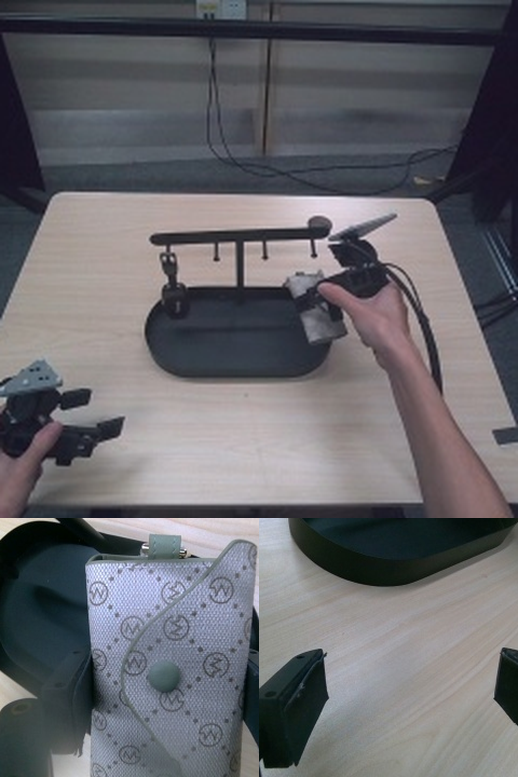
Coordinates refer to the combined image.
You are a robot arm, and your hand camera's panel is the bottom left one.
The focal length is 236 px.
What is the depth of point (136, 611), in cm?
7.5
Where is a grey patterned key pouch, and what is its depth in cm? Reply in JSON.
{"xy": [172, 673], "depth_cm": 7.6}
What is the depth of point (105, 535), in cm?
18.8
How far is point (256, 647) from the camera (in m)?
0.147
